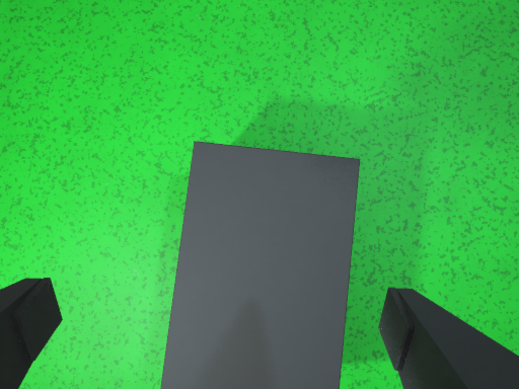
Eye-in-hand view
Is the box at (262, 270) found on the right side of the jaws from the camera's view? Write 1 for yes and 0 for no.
1

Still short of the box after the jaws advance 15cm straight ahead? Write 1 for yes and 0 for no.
0

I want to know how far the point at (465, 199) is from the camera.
I'd say 29.1cm.

